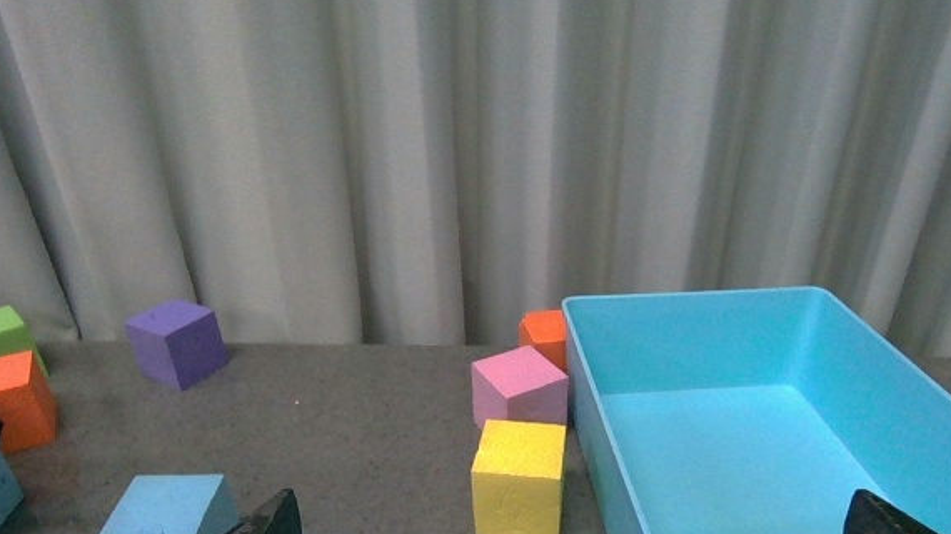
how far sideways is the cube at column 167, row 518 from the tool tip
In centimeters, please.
My estimate is 21.6 cm to the left.
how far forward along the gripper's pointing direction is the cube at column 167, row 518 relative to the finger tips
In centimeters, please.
It's 22.5 cm.
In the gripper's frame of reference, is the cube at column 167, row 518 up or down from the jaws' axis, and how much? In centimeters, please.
Move the gripper 21.8 cm down.
